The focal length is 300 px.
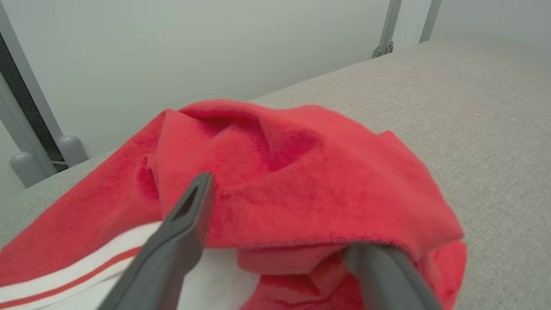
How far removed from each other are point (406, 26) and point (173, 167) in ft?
3.608

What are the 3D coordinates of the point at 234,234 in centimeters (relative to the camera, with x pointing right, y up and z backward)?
(-1.4, -2.7, -9.8)

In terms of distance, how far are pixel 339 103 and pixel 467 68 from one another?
29.7 cm

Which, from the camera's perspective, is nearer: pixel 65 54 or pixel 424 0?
pixel 65 54

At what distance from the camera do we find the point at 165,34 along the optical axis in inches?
23.13

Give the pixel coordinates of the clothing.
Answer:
[301, 182]

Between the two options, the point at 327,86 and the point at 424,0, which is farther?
the point at 424,0

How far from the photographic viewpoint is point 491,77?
0.504 m

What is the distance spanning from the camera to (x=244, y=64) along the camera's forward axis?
75.0 cm

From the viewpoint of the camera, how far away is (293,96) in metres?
0.461

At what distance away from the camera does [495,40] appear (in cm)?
70.7

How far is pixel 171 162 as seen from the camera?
12.7cm

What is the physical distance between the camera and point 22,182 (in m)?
0.544

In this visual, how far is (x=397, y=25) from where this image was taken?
3.381 ft

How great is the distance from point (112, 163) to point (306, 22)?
0.757 metres

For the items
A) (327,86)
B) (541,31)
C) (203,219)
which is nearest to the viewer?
(203,219)

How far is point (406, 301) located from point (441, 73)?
0.555 meters

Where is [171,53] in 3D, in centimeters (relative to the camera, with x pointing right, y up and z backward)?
(-21.7, 21.1, -61.5)
